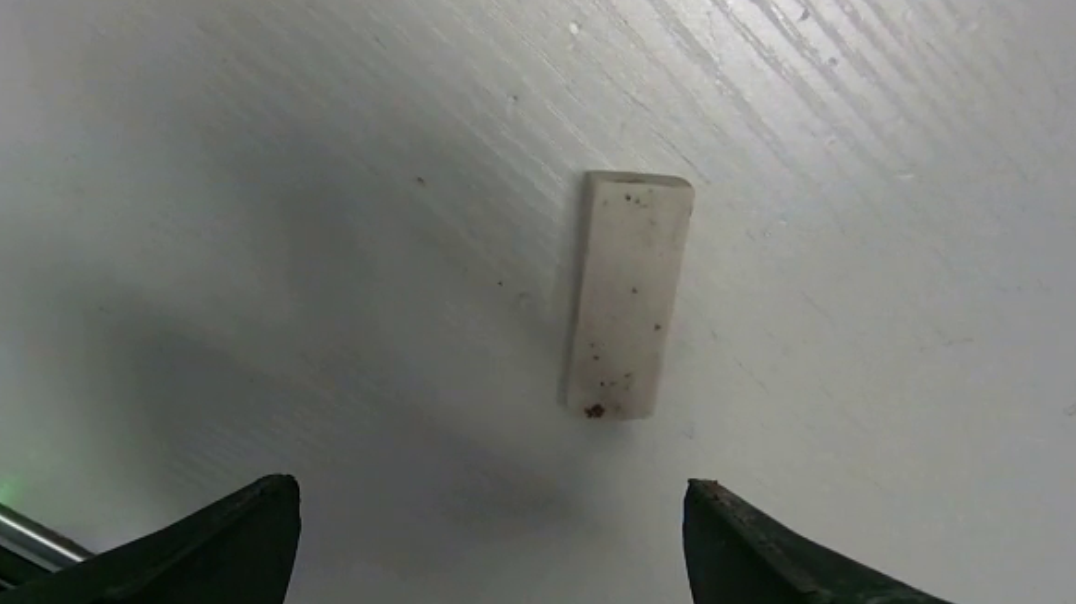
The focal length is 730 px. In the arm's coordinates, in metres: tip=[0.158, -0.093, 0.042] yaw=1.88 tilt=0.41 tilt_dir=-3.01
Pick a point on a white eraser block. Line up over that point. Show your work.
White eraser block: at (640, 211)
Going straight down, the gripper lands at: (481, 416)
Offset right in the picture ≈ 0.033 m
Offset up in the picture ≈ 0.053 m
Picture right, in the arm's axes = (cos(yaw), sin(yaw)) = (cos(1.88), sin(1.88)) = (-0.304, 0.953)
Picture up, in the arm's axes = (-sin(yaw), cos(yaw)) = (-0.953, -0.304)
Move = offset right · picture right + offset up · picture up = 0.033 · (-0.304, 0.953) + 0.053 · (-0.953, -0.304) = (-0.061, 0.015) m
Goal = tip + move = (0.158, -0.093) + (-0.061, 0.015) = (0.097, -0.078) m
Length of the move = √((-0.061)² + 0.015²) = 0.063 m
Lined up before the move (within 0.02 m)? 0.063 ≥ 0.02, so no
